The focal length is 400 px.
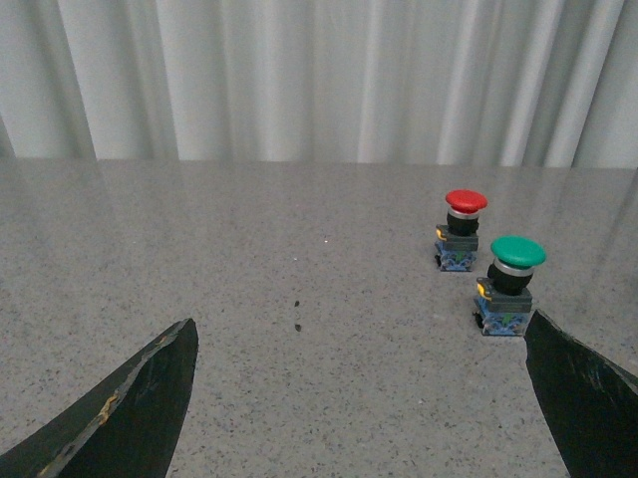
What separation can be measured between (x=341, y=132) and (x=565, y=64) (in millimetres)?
382

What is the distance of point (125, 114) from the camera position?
69.1 cm

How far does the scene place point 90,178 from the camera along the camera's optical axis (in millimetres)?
637

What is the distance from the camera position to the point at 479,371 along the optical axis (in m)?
0.29

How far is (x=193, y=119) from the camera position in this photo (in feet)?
2.25

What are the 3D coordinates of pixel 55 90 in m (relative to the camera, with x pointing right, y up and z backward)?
(-0.460, 0.271, -0.688)

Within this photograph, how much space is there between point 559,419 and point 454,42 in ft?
2.18

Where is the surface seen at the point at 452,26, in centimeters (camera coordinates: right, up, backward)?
(20.8, 34.1, -61.5)

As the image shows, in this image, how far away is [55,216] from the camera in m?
0.51

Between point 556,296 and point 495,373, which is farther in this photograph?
point 556,296

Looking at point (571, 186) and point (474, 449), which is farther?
point (571, 186)

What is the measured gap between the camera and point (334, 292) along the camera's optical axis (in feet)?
1.21

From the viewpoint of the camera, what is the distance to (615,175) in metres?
0.66

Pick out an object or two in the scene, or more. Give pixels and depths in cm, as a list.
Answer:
- green button (508, 284): 29.9 cm

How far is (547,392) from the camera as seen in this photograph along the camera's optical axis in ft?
0.30

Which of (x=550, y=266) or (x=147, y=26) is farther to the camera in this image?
(x=147, y=26)

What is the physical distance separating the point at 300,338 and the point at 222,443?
101 mm

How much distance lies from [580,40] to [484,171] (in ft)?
0.81
